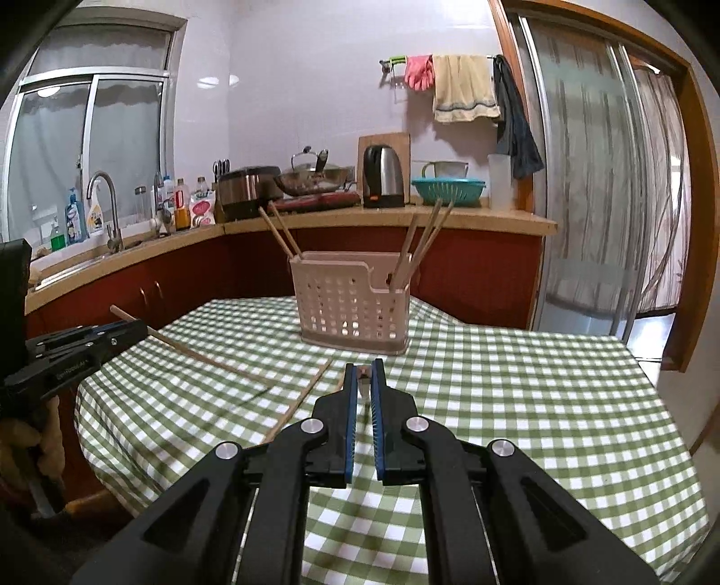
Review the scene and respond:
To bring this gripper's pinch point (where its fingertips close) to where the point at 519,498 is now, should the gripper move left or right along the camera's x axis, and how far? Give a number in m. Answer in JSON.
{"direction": "right", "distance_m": 0.035}

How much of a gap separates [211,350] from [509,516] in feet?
1.677

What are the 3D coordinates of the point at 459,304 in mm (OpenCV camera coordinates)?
(273, 4, 747)

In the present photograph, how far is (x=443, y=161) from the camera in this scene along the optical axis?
91.9 centimetres

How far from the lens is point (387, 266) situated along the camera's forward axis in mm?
424

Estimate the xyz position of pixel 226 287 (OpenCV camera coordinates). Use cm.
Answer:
(-54.8, -6.6, 102.2)

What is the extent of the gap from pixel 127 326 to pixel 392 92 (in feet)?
4.535

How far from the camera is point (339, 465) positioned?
6.5 cm

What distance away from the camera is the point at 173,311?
2.599 feet

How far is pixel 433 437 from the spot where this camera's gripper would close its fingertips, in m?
0.062

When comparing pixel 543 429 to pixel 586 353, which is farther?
pixel 586 353

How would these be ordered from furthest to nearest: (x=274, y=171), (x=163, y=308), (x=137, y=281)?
(x=274, y=171) > (x=163, y=308) > (x=137, y=281)

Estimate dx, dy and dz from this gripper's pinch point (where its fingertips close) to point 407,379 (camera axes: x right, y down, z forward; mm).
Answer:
(59, 66, 233)

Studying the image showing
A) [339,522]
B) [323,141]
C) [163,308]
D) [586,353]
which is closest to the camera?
[339,522]

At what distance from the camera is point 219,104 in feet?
4.218

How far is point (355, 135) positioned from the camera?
118.0 cm

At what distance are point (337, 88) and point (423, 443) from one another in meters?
1.550

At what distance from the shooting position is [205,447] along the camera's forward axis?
0.807 feet

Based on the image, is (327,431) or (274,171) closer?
(327,431)

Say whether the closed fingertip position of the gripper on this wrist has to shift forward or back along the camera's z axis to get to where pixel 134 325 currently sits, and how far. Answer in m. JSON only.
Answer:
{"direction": "forward", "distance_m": 0.043}

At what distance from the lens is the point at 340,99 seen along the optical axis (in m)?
1.125

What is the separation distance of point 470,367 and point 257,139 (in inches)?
65.87

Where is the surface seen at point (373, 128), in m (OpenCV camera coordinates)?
(0.053, -0.840, 1.138)

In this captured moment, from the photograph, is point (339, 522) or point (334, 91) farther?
point (334, 91)

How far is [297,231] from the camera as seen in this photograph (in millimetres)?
852

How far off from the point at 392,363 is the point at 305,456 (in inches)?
13.31

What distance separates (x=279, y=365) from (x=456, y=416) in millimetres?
268
